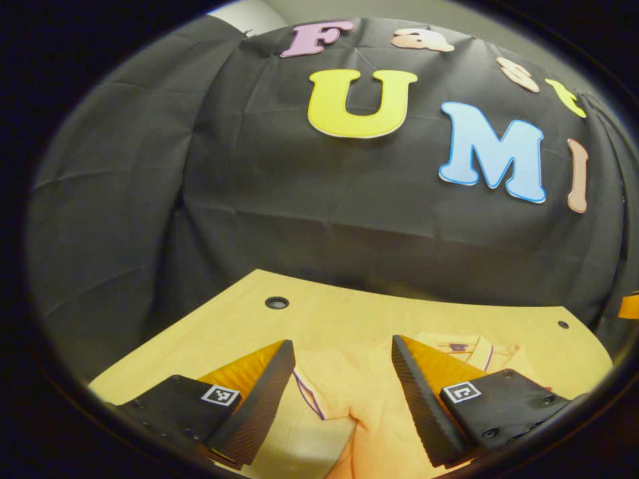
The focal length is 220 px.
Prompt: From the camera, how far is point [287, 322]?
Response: 321 mm

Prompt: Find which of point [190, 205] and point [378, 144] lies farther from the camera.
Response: Point [190, 205]

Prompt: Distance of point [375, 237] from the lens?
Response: 463 mm

